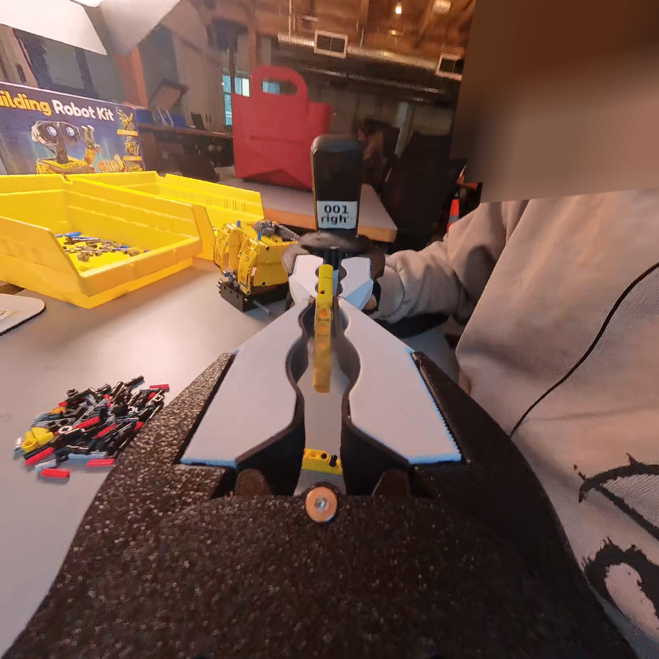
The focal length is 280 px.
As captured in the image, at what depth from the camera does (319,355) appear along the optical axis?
0.132 metres

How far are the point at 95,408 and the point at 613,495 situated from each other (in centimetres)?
35.7

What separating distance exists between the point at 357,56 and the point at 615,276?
261.10 inches

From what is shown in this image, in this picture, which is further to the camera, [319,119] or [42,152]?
[319,119]

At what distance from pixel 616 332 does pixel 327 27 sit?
6912mm

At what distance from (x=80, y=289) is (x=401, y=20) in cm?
689.6

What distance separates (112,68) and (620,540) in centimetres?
94.5

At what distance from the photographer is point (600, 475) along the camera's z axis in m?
0.159

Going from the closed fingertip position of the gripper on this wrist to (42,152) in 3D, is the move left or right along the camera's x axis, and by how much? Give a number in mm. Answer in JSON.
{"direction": "left", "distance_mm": 494}

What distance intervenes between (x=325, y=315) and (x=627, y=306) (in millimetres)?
186

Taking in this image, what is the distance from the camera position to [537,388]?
21.1cm

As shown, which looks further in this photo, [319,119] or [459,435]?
[319,119]

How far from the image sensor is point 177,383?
0.273m

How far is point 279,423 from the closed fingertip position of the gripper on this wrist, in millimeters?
91

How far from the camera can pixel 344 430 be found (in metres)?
0.082

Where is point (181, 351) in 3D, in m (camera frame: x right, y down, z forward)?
(-0.167, 0.025, 0.311)

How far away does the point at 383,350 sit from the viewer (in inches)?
3.88

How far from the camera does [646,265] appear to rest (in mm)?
162

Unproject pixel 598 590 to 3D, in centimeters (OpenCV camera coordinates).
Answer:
(15.0, 14.6, 15.5)

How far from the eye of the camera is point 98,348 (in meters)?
0.295

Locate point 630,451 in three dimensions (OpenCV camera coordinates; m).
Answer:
(0.162, 0.066, 0.149)

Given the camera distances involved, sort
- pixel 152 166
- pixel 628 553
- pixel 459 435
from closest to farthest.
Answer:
pixel 459 435
pixel 628 553
pixel 152 166

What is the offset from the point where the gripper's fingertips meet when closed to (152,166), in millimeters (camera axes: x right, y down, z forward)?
(-447, -397, 545)

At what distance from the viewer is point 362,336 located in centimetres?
10.6

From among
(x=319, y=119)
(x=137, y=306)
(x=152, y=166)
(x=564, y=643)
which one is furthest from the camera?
(x=319, y=119)

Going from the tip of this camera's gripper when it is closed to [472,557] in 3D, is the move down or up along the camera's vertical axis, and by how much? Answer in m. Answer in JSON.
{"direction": "down", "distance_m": 0.052}

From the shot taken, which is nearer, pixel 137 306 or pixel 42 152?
pixel 137 306
